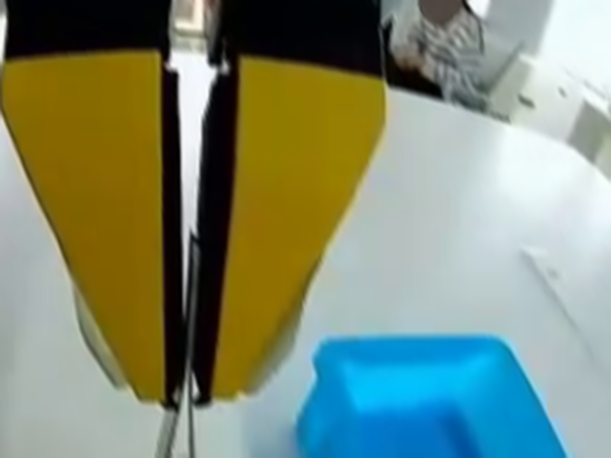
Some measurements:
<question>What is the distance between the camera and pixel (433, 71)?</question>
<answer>approximately 213.3 cm</answer>
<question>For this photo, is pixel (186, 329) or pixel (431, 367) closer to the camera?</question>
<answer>pixel (186, 329)</answer>
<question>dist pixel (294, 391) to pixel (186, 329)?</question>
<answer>approximately 19.9 cm</answer>
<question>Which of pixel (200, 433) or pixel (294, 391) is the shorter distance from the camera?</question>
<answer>pixel (200, 433)</answer>
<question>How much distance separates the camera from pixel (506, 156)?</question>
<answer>approximately 74.7 cm</answer>
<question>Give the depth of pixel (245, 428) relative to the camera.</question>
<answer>approximately 22.3 cm</answer>
